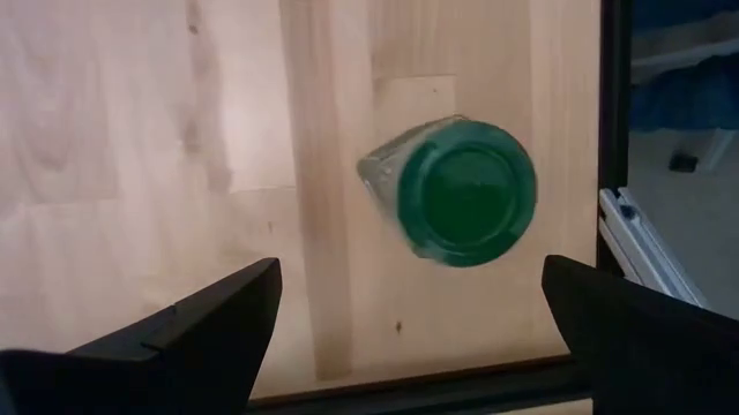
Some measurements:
Of the surface at x=469, y=366 and the green lid @ x=463, y=189, the lower depth value goes to the green lid @ x=463, y=189.
The depth of the surface at x=134, y=203 is 8 inches.
The distance between the lens and the surface at x=456, y=47 is 8 inches.
Between the green lid @ x=463, y=189 and the surface at x=456, y=47, the distance is 5 inches.
Comparing how far the surface at x=687, y=180 and the surface at x=404, y=363 are from the camera, the farther is the surface at x=687, y=180.
From the surface at x=134, y=203 to the surface at x=624, y=108 it is 11 inches.
By my estimate, the surface at x=624, y=108 is 9 inches from the camera.
